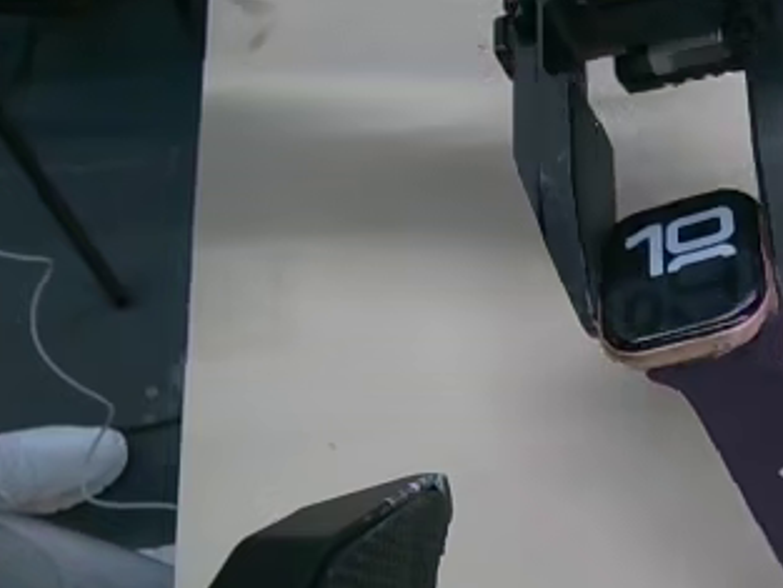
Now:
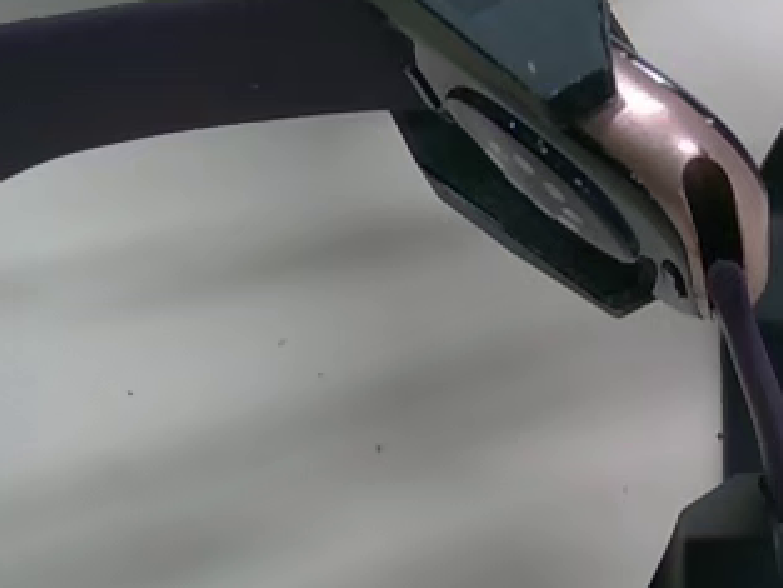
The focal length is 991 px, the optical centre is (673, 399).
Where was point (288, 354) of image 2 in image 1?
hidden
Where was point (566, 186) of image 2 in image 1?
moved
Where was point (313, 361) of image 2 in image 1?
hidden
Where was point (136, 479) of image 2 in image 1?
[624, 503]
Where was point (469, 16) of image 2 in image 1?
moved
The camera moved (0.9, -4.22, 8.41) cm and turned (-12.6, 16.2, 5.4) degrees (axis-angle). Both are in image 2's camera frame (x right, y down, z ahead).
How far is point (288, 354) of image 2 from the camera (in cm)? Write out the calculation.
Match in image 1: hidden, so can't triangulate
Estimated depth ≈ 20.8 cm
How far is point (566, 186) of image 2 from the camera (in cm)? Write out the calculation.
Match in image 1: it moved, so can't triangulate
Estimated depth ≈ 10.2 cm
